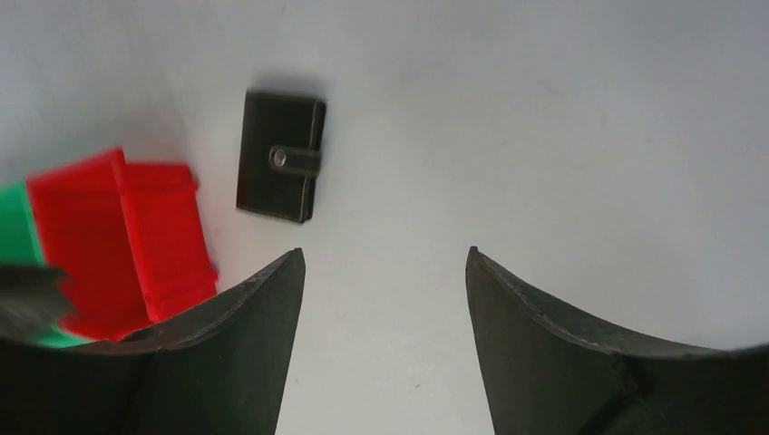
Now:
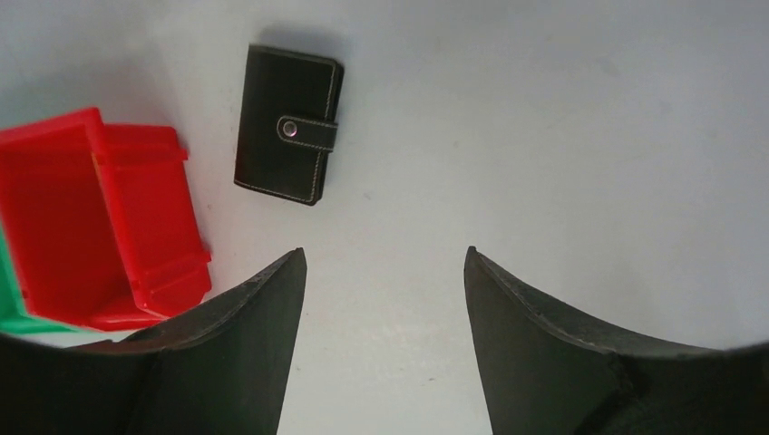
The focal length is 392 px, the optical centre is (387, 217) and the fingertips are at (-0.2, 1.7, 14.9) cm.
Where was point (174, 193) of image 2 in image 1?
[186, 220]
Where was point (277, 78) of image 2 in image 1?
[268, 116]
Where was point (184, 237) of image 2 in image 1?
[193, 258]
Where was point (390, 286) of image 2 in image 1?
[375, 297]
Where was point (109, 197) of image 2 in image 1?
[128, 222]
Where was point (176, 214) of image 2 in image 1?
[187, 238]
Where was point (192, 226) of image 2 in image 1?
[201, 248]
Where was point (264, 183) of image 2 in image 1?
[261, 206]
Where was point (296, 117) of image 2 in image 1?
[285, 146]
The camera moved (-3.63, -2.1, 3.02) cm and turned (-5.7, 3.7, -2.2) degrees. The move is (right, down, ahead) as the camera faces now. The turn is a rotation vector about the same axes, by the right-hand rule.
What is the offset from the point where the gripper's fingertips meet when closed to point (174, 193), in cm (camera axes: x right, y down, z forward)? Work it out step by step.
Same point in image 1: (186, 220)
Lens distortion: small
With the camera's turn undone = (186, 220) rotated by (5.7, -3.7, 2.2) degrees = (152, 172)
Parallax in x = 152 - 174 = -22 px
Pixels from centre = 152 - 387 = -235 px
Depth = (focal length × move right - pixels from centre × move ahead) / parallax = (392 × (-3.63) - (-235) × 3.02) / (-22) = (-1422.96 - (-709.7)) / (-22) = -713.26 / (-22) = 32.4 cm
Right of the camera ≈ -17.8 cm
Down from the camera ≈ -2.0 cm
Offset = (right, down, depth) - fingertips = (-17.8, -2.0, 32.4) - (-0.2, 1.7, 14.9) = (-17.6, -3.7, 17.5) cm
Between the fingers? no
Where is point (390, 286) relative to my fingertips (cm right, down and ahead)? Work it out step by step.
Same point in image 1: (375, 297)
Lens distortion: small
With the camera's turn undone = (375, 297) rotated by (5.7, -3.7, 2.2) degrees = (348, 256)
Parallax in x = 348 - 390 = -42 px
Pixels from centre = 348 - 387 = -39 px
Depth = (focal length × move right - pixels from centre × move ahead) / parallax = (392 × (-3.63) - (-39) × 3.02) / (-42) = (-1422.96 - (-117.78)) / (-42) = -1305.18 / (-42) = 31.1 cm
Right of the camera = (x - centre x) × depth / focal length = (390 - 387) × 31.1 / 392 = 0.2 cm
Down from the camera = (y - centre y) × depth / focal length = (286 - 217) × 31.1 / 392 = 5.5 cm
Offset = (right, down, depth) - fingertips = (0.2, 5.5, 31.1) - (-0.2, 1.7, 14.9) = (0.4, 3.8, 16.2) cm
Between the fingers? no
